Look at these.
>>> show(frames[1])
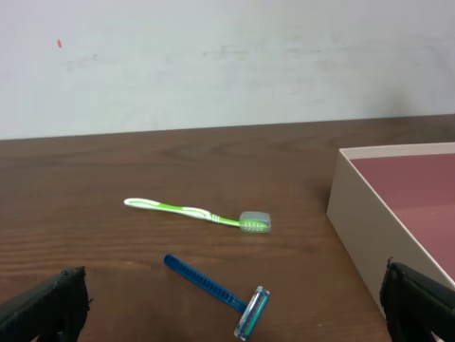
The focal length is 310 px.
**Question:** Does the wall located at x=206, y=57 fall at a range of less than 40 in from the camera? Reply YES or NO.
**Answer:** YES

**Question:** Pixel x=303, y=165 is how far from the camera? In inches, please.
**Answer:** approx. 19.2 in

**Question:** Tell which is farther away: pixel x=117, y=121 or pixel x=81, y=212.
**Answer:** pixel x=117, y=121

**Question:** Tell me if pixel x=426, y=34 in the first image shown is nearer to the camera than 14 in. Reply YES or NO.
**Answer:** NO

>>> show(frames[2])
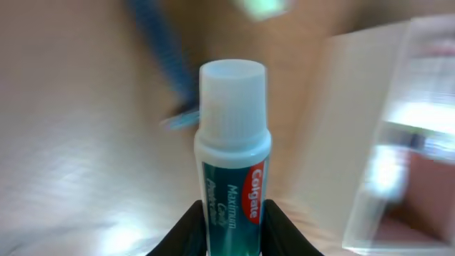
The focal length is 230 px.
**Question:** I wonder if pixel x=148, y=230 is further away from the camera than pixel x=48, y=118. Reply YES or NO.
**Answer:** YES

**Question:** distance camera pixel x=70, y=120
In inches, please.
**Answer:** approx. 6.8 in

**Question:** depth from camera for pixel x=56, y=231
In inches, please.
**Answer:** approx. 7.2 in

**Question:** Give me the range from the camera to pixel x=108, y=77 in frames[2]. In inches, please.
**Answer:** approx. 7.0 in

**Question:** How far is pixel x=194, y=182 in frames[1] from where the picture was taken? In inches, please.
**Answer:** approx. 17.7 in

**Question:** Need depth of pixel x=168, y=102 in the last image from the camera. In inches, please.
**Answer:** approx. 7.8 in

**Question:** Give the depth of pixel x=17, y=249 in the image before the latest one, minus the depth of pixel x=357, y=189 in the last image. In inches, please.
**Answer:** 6.0 in

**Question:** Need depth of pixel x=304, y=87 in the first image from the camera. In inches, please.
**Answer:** approx. 23.6 in

